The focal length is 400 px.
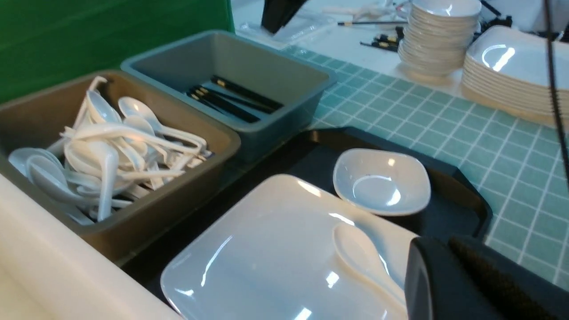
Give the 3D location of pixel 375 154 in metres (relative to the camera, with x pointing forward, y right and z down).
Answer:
(0.587, 0.131, -0.015)

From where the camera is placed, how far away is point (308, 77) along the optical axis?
684mm

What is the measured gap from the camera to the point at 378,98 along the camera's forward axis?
2.546 ft

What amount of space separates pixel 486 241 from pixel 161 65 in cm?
57.6

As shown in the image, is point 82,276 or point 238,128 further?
point 238,128

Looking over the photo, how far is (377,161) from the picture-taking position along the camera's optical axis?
587 millimetres

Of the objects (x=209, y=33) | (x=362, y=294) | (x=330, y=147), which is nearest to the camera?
(x=362, y=294)

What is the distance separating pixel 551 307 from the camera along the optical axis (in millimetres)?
82

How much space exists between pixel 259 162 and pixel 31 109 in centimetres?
32.7

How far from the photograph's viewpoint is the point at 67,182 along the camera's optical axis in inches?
19.25

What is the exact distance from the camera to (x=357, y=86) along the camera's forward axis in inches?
31.97

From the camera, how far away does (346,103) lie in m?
0.759

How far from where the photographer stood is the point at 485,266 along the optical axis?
0.098 m

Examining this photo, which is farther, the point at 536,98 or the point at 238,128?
the point at 536,98

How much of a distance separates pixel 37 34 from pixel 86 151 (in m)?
0.201

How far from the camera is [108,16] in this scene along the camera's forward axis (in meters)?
0.627

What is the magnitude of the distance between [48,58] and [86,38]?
63 mm

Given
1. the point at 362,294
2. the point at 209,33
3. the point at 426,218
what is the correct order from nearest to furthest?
the point at 362,294 → the point at 426,218 → the point at 209,33

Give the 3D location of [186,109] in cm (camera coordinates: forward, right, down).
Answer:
(55.7, -13.7, -7.7)

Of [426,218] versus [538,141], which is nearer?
[426,218]

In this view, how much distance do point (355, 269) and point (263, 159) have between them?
0.231 metres

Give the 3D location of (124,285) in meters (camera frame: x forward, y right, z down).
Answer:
(0.277, -0.111, 0.083)

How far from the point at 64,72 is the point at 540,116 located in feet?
2.602
